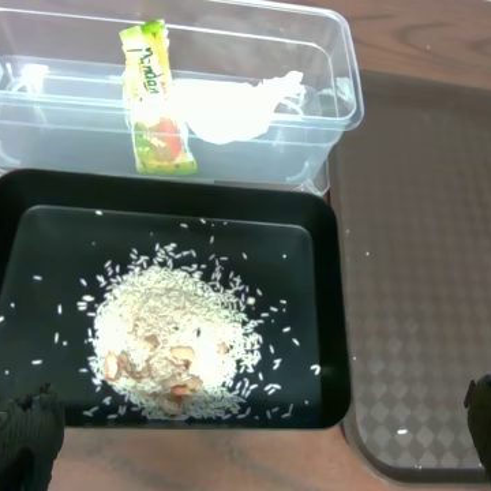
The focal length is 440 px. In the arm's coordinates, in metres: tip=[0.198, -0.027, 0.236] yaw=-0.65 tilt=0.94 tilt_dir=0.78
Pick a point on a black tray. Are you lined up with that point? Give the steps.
Black tray: at (64, 222)
Spot straight below the gripper: (193, 450)
Gap right in the picture ≈ -0.119 m
Gap up in the picture ≈ 0.170 m
Picture right, in the arm's axes = (cos(yaw), sin(yaw)) = (cos(-0.65), sin(-0.65)) = (0.796, -0.605)
Picture up, in the arm's axes = (-sin(yaw), cos(yaw)) = (0.605, 0.796)
Move = gap right × picture right + gap up × picture up = -0.119 × (0.796, -0.605) + 0.170 × (0.605, 0.796) = (0.008, 0.207) m
Target = tip + move = (0.198, -0.027) + (0.008, 0.207) = (0.206, 0.180) m
Distance to move = √(0.008² + 0.207²) = 0.207 m
Lined up (within 0.02 m)? 0.207 ≥ 0.02, so no
